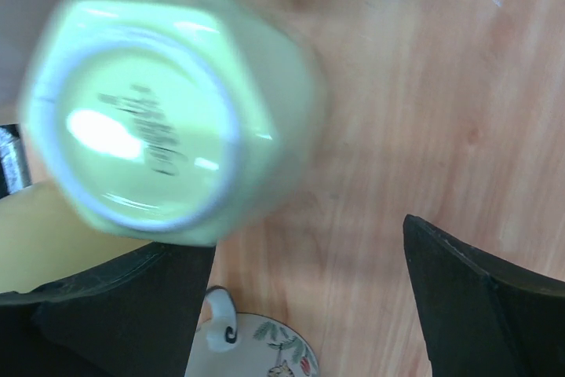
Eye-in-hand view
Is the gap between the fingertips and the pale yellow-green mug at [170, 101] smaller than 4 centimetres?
no
